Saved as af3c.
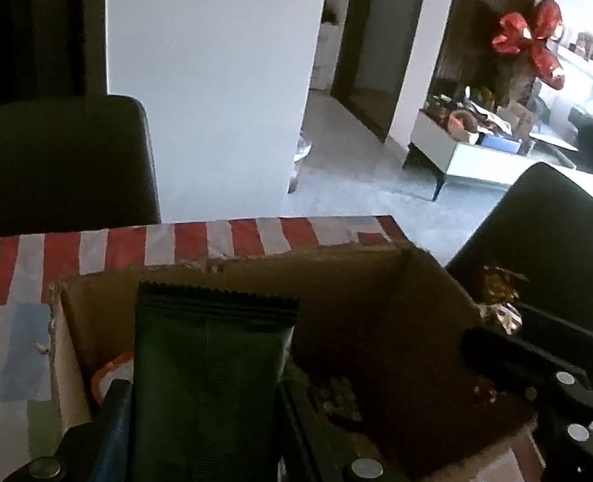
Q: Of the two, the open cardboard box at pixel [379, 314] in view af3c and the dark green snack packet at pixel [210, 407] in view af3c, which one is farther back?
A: the open cardboard box
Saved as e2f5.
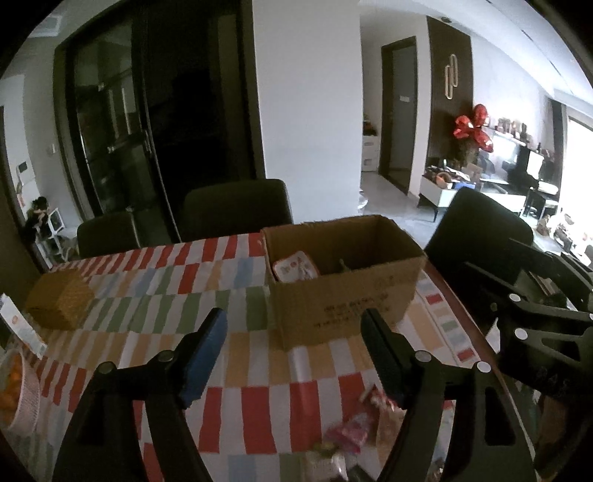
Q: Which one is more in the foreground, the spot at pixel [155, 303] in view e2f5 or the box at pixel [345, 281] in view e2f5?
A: the box at pixel [345, 281] in view e2f5
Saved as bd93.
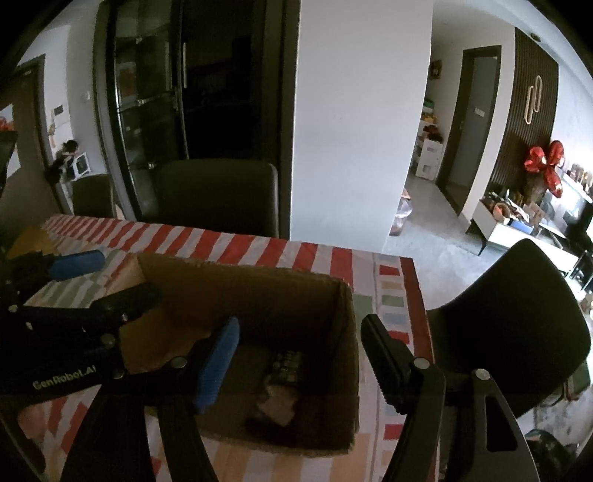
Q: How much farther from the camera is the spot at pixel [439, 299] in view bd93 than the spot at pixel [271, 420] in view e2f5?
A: 40.6in
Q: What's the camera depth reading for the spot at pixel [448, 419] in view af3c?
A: 10.0in
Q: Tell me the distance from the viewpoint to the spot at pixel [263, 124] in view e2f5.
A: 44.5in
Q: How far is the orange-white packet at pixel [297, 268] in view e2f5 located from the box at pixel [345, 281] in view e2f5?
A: 5.7in
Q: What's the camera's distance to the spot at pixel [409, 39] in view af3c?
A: 92.4in
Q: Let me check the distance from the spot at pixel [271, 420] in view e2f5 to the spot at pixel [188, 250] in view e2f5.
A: 20.0in
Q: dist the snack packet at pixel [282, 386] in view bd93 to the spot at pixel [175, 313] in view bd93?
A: 6.6in
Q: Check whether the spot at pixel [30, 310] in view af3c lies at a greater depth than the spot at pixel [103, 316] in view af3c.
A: yes
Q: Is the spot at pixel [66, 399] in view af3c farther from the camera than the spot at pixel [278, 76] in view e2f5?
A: no
